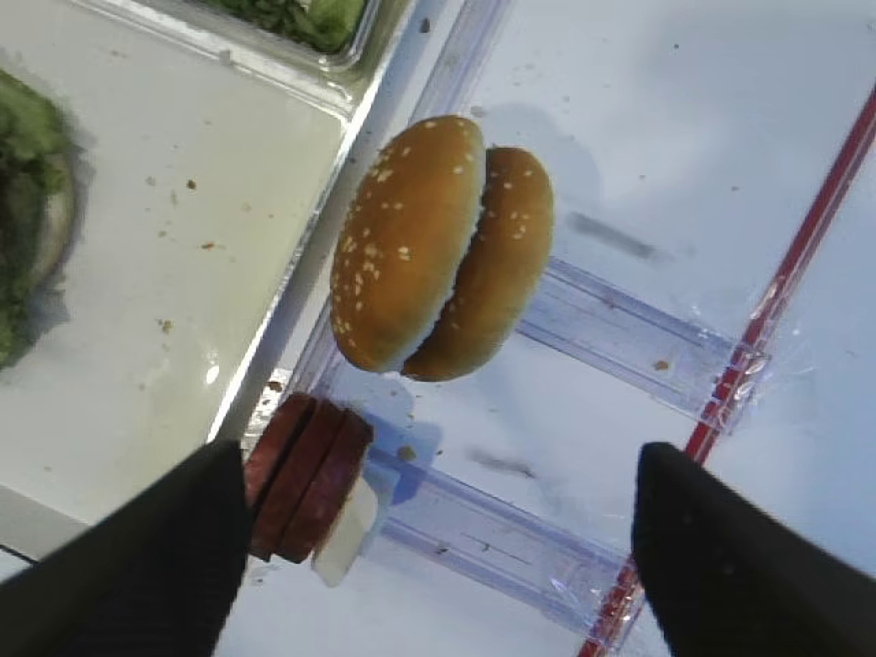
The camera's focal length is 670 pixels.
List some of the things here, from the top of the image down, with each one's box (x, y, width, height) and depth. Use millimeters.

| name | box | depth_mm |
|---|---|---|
| white tray | [0, 0, 411, 523] | 288 |
| clear plastic container | [94, 0, 289, 73] | 282 |
| green lettuce | [0, 71, 67, 296] | 269 |
| sesame burger bun | [331, 116, 222, 265] | 189 |
| sesame burger bun | [31, 155, 44, 132] | 278 |
| brown burger patty | [250, 401, 95, 160] | 238 |
| brown burger patty | [276, 411, 98, 152] | 242 |
| white cheese slice | [312, 476, 66, 111] | 244 |

